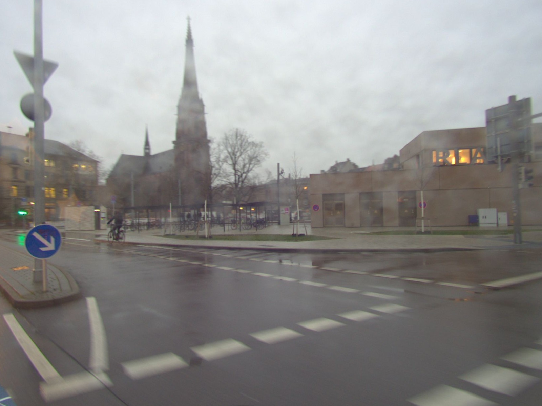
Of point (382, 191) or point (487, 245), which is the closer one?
point (487, 245)

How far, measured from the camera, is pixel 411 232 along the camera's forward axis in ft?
75.9

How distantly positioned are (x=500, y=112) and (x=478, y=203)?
1317cm

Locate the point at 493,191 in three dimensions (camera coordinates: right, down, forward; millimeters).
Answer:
(16906, -869, 27254)

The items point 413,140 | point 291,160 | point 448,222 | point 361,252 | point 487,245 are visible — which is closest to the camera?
point 361,252

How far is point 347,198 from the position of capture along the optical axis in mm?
28871

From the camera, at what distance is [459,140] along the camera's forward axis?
27695 millimetres

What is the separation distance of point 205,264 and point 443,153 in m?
22.6

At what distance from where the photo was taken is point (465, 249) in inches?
510

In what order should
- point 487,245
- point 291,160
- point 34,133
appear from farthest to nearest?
point 291,160, point 487,245, point 34,133

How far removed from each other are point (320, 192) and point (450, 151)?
10.5 m

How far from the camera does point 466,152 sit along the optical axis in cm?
2995

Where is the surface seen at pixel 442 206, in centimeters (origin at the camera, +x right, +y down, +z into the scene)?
(1339, 29, 2777)

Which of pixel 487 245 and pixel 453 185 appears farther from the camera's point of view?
pixel 453 185

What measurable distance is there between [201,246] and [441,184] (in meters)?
21.1

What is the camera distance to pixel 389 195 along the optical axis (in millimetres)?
28387

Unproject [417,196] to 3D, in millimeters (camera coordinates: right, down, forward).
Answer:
(11628, -551, 28034)

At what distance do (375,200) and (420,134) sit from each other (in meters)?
6.47

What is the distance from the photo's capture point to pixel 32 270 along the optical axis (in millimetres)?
7907

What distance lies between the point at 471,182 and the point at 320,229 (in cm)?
1202

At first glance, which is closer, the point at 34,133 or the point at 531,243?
the point at 34,133

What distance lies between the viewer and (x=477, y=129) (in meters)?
27.5

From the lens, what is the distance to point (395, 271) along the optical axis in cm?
2819
